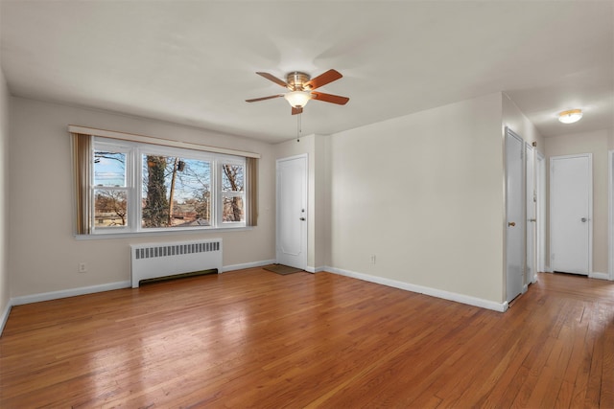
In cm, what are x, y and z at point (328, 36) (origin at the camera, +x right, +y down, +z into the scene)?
(17, -129, 224)

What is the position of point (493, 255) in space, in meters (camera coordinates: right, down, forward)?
(2.16, 0.59, 3.38)

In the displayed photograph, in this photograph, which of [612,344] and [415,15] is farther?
[612,344]

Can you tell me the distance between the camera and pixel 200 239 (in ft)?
16.4

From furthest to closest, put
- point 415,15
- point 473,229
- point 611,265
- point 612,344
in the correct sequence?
point 611,265 > point 473,229 > point 612,344 > point 415,15

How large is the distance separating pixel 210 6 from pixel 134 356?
2650mm

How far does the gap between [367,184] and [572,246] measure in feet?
12.4

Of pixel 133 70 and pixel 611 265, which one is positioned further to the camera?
pixel 611 265

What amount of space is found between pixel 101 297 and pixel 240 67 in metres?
3.41

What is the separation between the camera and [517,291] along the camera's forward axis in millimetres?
3803

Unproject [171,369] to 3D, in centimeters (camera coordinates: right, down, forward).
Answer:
(-100, 121, 215)

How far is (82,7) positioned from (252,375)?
2756 millimetres

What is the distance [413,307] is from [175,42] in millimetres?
3589

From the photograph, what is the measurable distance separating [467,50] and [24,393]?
4.05 metres

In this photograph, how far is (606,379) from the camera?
2039 millimetres

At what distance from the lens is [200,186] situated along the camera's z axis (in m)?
5.17

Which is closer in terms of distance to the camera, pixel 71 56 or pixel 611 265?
pixel 71 56

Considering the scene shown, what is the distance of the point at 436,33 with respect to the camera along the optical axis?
2201mm

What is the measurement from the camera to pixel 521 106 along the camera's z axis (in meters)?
3.75

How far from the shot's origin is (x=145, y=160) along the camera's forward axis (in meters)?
4.54

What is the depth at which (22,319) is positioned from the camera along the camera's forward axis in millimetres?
3074

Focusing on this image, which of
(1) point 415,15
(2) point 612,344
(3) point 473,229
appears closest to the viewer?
(1) point 415,15

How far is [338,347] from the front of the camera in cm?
251
